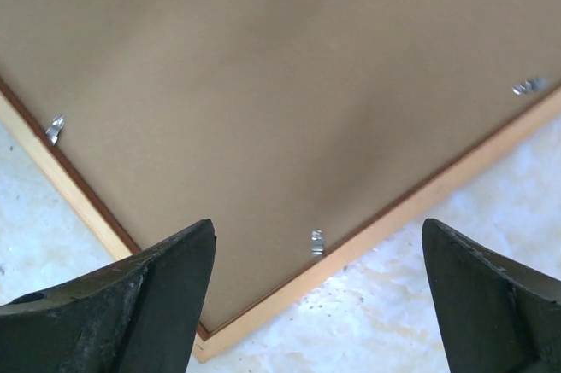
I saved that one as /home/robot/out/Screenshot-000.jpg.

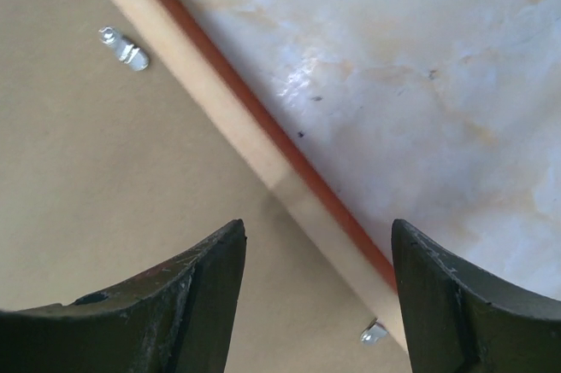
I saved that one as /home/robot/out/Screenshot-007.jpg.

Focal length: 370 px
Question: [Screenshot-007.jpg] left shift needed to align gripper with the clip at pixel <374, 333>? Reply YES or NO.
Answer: NO

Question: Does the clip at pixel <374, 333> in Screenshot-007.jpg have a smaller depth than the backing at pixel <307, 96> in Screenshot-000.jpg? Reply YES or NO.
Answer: YES

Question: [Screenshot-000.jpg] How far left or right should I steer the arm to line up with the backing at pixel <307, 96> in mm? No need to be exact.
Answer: 11 mm left

